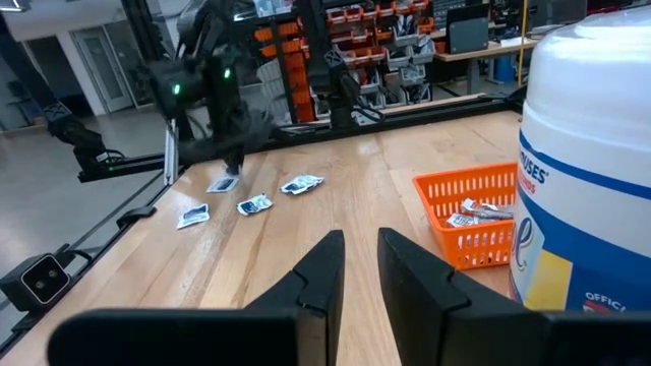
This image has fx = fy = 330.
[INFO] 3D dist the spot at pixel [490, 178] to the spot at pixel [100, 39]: 548 centimetres.
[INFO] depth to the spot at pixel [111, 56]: 446 centimetres.
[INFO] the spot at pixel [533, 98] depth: 12 centimetres.
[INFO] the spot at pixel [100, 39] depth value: 436 centimetres.
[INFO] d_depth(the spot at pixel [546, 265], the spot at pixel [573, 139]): 2 centimetres.
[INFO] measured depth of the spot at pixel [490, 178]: 37 centimetres.
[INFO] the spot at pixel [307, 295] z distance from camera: 6 centimetres.
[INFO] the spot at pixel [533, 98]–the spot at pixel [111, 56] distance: 554 centimetres.
